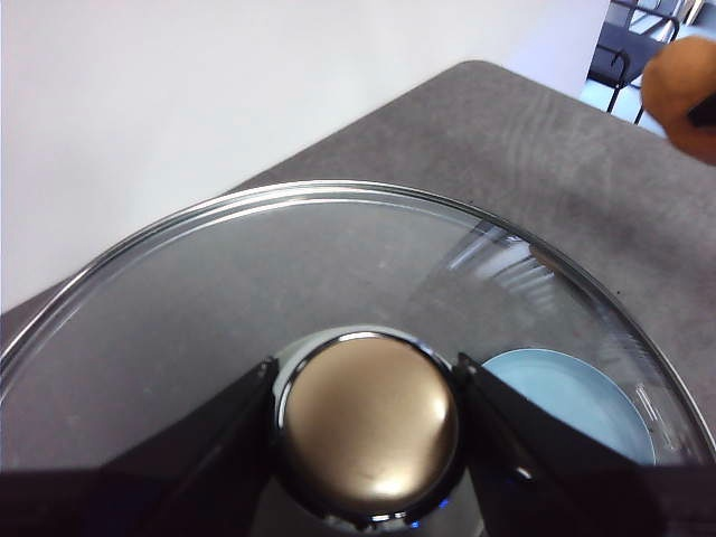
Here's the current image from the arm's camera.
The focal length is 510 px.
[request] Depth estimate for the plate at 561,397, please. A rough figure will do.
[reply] ~51 cm
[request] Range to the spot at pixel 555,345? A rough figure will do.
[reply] ~58 cm
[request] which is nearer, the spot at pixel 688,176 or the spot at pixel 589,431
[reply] The spot at pixel 589,431
